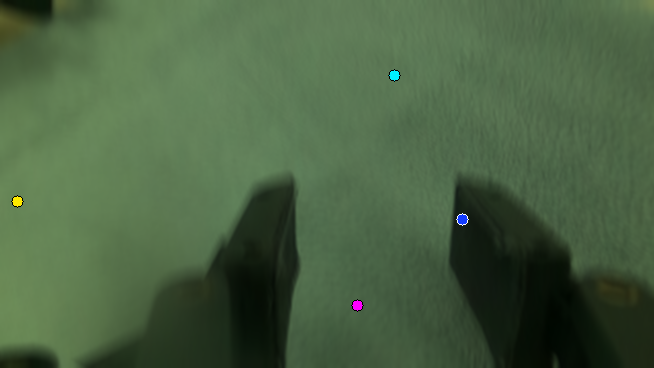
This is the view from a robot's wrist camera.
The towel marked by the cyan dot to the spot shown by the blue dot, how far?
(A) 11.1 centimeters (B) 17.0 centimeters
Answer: (A)
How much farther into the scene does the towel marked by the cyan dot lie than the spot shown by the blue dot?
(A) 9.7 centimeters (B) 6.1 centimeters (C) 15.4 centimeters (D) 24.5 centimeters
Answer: (A)
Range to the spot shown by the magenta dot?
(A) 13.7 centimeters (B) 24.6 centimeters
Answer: (A)
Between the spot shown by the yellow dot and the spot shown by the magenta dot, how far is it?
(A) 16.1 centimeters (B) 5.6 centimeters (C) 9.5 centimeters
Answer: (A)
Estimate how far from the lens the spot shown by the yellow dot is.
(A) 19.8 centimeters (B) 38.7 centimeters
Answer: (A)
